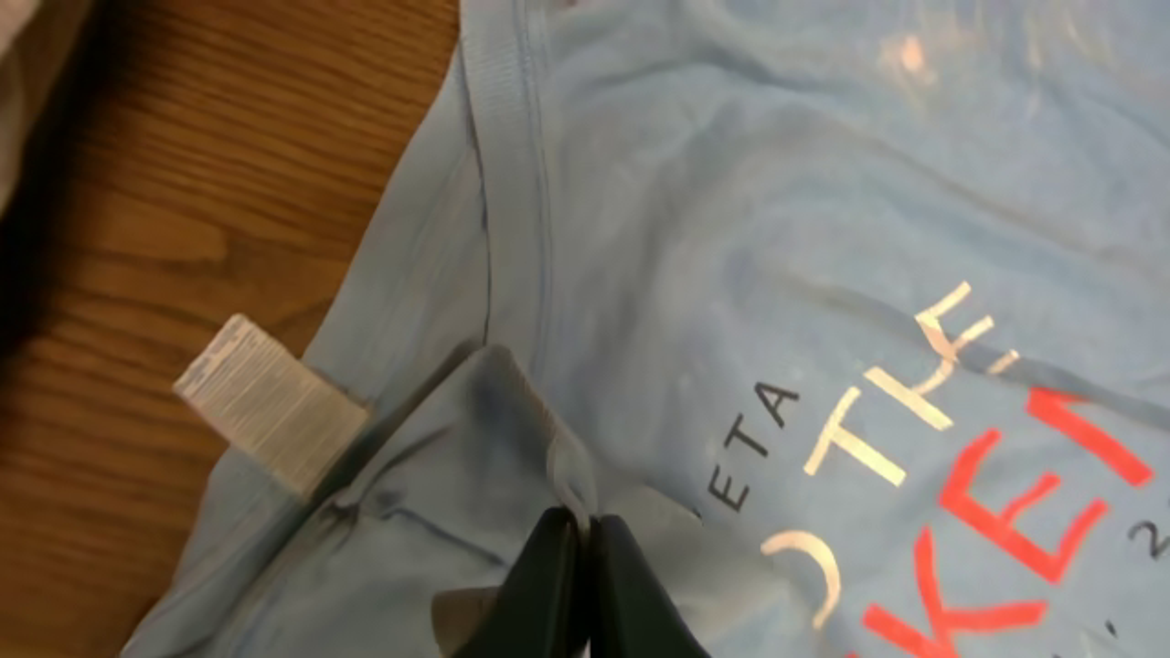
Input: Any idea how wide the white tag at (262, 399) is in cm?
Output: 2.7 cm
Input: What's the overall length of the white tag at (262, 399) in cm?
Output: 4.7 cm
